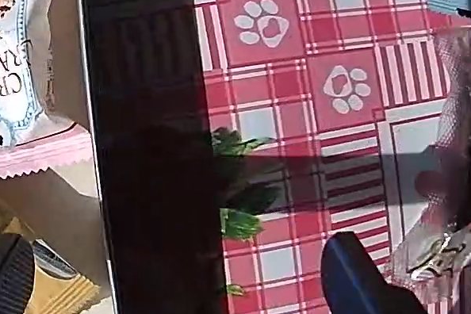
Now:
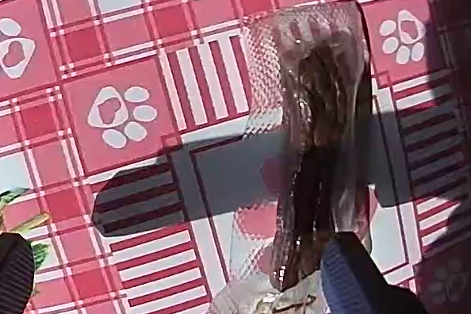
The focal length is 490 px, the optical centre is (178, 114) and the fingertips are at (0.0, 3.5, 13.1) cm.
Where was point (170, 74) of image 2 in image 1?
[381, 63]
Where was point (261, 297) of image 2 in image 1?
[434, 239]
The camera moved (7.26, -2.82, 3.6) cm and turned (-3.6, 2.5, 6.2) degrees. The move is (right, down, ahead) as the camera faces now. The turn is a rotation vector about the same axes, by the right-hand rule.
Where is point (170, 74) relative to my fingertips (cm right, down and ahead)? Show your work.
Match in image 1: (381, 63)
Lens distortion: too large to triangulate
Estimated depth ≈ 14.9 cm
Right of the camera = (x − centre x) × depth ÷ focal length = (170 − 178) × 14.9 ÷ 490 = -0.2 cm
Down from the camera = (y − centre y) × depth ÷ focal length = (74 − 114) × 14.9 ÷ 490 = -1.2 cm
From the fingertips = (right, down, depth) − fingertips = (-0.2, -1.2, 14.9) − (0.0, 3.5, 13.1) = (-0.2, -4.7, 1.8) cm
Between the fingers? no
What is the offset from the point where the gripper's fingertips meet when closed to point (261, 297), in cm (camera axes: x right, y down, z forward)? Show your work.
Match in image 1: (434, 239)
Lens distortion: too large to triangulate
Estimated depth ≈ 15.4 cm
Right of the camera ≈ 2.8 cm
Down from the camera ≈ 6.1 cm
From the fingertips = (right, down, depth) − fingertips = (2.8, 6.1, 15.4) − (0.0, 3.5, 13.1) = (2.8, 2.6, 2.3) cm
Between the fingers? no
